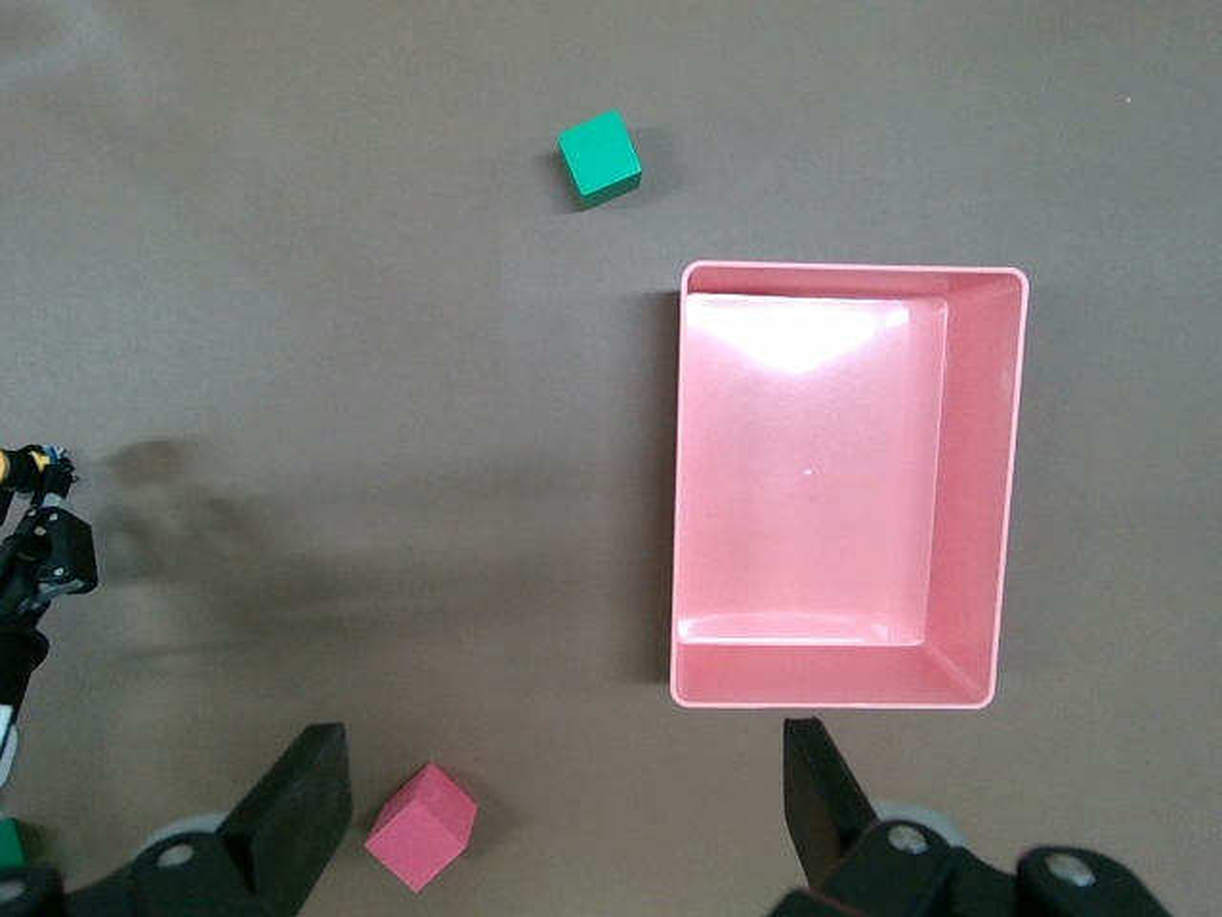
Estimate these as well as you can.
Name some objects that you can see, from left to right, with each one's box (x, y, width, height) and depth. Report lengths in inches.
pink cube: [367, 764, 110, 128], 23.6 in
green cube: [558, 109, 84, 99], 21.6 in
pink plastic bin: [672, 262, 355, 447], 24.4 in

